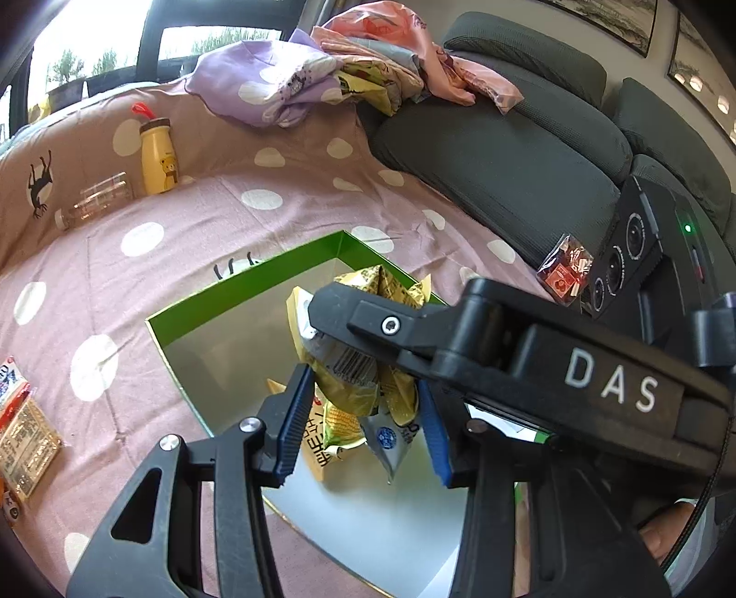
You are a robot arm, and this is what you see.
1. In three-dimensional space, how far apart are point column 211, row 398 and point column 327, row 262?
0.170 metres
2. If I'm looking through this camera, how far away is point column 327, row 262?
0.282 metres
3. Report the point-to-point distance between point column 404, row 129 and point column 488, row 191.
0.279 metres
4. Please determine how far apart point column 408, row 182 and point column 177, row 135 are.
0.523 metres
